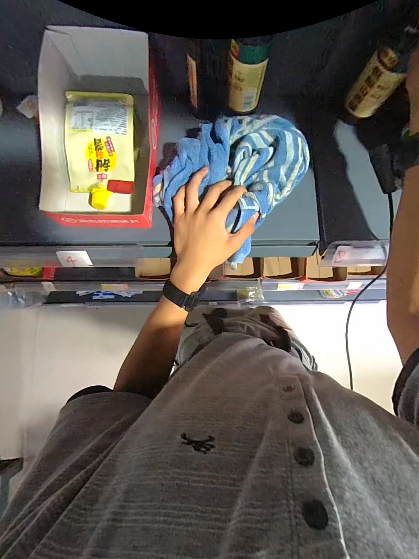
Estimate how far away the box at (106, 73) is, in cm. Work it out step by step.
Edges: (98, 27), (98, 227)
Real span ≈ 33.3 cm
Span in pixels = 227 − 27 = 200 px
Focal length ≈ 230 px
Distance from the camera = focal length × real span ÷ span in pixels = 230 × 33.3 ÷ 200 = 38.3 cm
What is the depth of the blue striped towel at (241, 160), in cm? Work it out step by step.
Edges: (154, 176), (305, 175)
Real span ≈ 24.9 cm
Span in pixels = √((305 − 154)² + (176 − 175)²) = 151 px
Distance from the camera = focal length × real span ÷ span in pixels = 230 × 24.9 ÷ 151 = 37.9 cm
